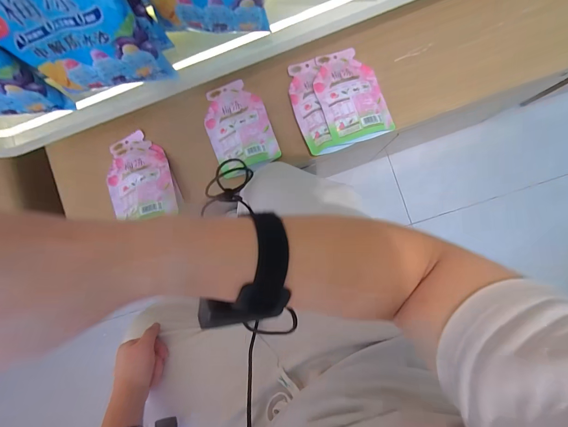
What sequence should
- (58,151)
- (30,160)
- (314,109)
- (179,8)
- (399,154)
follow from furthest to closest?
(399,154) > (30,160) > (58,151) > (314,109) > (179,8)

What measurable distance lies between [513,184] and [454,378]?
1.116 m

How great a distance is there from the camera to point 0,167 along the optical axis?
0.646 metres

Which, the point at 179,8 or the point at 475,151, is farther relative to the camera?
the point at 475,151

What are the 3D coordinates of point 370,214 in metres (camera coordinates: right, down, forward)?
(0.289, 0.003, 0.950)

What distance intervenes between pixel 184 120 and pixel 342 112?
1.117ft

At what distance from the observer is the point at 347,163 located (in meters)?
0.917

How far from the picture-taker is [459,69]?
67.1 centimetres

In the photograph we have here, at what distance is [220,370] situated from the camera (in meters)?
0.450

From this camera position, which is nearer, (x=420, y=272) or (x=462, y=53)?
(x=420, y=272)

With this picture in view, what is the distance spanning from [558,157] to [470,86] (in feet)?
1.889

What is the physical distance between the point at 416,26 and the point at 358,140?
352 millimetres

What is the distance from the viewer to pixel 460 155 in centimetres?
96.8

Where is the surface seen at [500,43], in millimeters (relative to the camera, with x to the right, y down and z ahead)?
(473, -372, 621)

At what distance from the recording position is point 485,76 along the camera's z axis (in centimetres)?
65.5

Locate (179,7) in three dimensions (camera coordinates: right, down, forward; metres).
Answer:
(-0.139, -0.272, 0.375)

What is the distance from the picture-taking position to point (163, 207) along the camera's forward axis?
21.58 inches

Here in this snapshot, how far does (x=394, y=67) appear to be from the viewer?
2.346 ft

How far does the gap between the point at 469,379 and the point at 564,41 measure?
76.1 cm

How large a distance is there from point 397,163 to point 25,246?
0.973 metres

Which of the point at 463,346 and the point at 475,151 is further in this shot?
the point at 475,151

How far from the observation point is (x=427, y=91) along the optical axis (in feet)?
2.345

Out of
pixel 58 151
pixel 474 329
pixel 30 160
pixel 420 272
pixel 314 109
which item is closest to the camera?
pixel 474 329
